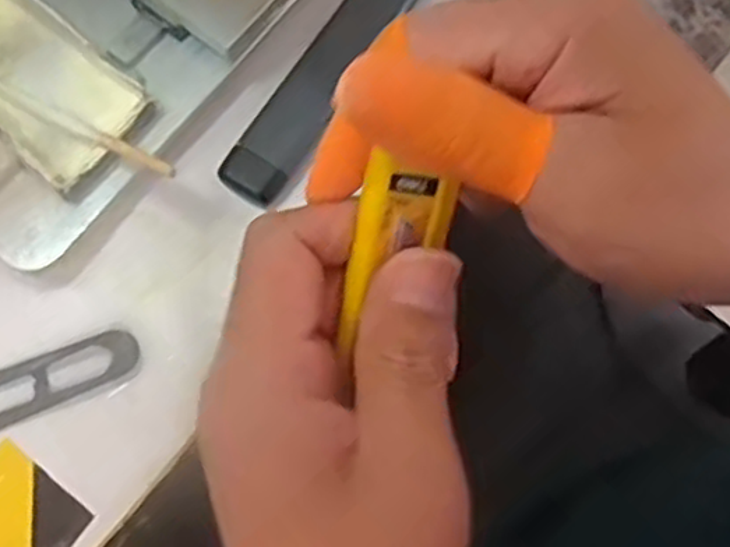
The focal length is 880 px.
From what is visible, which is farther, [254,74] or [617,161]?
[254,74]

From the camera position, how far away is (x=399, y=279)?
23.8 centimetres

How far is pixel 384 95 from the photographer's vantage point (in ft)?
0.676

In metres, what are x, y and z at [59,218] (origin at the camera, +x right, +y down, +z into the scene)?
(-0.120, -0.022, 0.337)

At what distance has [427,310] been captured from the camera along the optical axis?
0.240 metres

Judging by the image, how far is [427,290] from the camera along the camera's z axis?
23.8 cm

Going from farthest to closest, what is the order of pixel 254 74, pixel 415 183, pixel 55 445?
pixel 254 74, pixel 55 445, pixel 415 183

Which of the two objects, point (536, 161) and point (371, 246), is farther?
point (371, 246)

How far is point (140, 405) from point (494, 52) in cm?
20.2

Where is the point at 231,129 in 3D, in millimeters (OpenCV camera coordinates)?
(-58, -62, 372)

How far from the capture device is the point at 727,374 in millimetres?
362

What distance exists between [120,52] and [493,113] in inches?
7.79

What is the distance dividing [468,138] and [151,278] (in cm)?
18.5

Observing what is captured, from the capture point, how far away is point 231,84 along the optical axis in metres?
0.377

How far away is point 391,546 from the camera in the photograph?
225mm

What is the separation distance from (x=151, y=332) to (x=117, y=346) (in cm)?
1.7

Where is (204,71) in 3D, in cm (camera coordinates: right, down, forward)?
(-6.7, -8.4, 35.8)

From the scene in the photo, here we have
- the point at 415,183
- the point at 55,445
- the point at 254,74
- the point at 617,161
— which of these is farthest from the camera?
the point at 254,74

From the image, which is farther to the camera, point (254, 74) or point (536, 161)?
point (254, 74)

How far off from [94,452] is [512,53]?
0.720 ft

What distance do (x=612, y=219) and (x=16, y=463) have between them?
24.0 centimetres

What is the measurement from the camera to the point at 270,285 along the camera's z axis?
23.2cm

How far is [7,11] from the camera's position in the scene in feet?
1.149
